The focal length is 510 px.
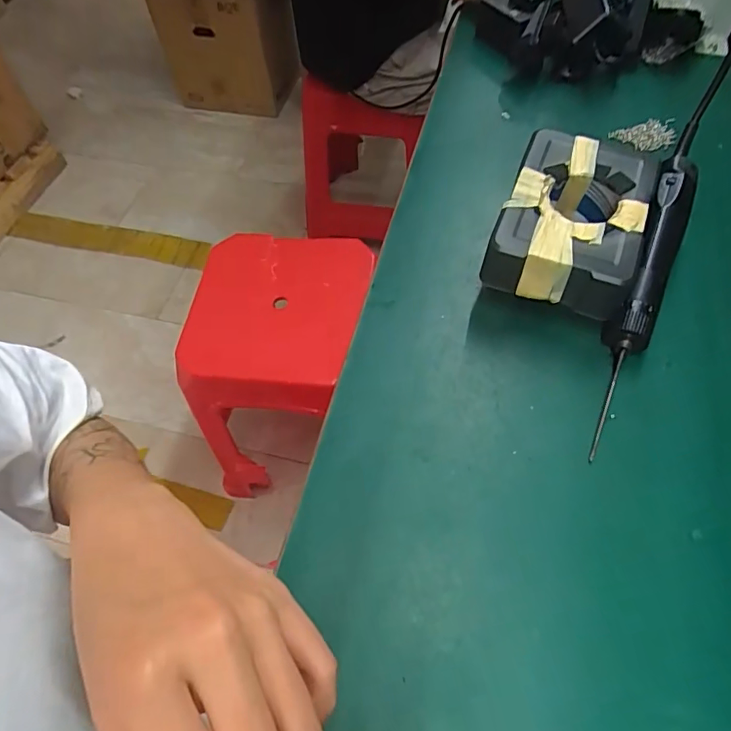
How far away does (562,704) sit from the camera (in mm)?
306

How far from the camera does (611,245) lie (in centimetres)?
39.6

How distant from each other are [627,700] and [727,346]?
0.29 metres

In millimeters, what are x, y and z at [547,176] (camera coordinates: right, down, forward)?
(155, -161, 432)

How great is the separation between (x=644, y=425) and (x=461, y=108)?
1.410ft

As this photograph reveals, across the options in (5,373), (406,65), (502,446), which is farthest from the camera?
(406,65)

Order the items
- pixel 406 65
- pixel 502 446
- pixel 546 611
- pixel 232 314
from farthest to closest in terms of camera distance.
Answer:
1. pixel 406 65
2. pixel 232 314
3. pixel 502 446
4. pixel 546 611

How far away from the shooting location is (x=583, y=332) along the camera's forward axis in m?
0.42

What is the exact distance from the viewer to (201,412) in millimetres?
826

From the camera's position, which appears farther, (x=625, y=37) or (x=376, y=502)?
(x=625, y=37)

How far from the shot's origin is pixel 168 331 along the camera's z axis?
1428 millimetres

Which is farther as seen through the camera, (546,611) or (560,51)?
(560,51)

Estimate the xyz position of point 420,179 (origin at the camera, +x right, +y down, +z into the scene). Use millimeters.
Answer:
(61, -208, 567)

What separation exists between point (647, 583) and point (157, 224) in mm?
1747

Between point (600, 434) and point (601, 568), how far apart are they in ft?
0.33

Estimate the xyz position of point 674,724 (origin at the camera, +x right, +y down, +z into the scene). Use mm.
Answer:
(183, 212, 299)

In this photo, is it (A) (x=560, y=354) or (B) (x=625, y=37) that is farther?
(B) (x=625, y=37)

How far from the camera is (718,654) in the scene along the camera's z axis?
0.31 meters

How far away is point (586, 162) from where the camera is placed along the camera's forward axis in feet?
1.47

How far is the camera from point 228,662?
158mm

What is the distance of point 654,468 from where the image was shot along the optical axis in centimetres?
38.0

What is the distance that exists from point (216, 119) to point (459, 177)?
1.71 m

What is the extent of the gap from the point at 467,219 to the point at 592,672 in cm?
42.5
